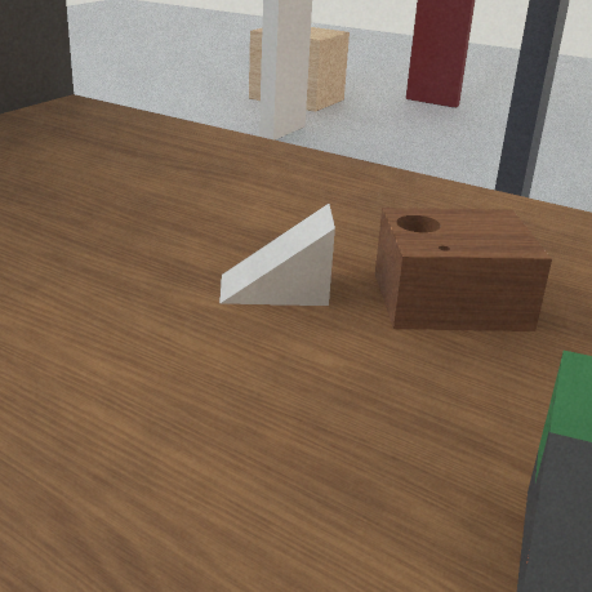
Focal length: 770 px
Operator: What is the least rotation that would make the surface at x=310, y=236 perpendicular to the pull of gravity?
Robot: 37°.
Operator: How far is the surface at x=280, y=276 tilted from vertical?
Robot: 0°.
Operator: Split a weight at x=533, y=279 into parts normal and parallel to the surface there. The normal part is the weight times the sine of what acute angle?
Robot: 0°.
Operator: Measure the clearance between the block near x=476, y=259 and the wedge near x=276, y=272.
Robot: 4 centimeters.
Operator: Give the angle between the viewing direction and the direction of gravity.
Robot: 61°.
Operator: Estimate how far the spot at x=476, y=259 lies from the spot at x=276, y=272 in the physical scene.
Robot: 12 centimeters.
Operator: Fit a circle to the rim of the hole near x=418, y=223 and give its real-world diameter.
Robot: 3 centimeters.
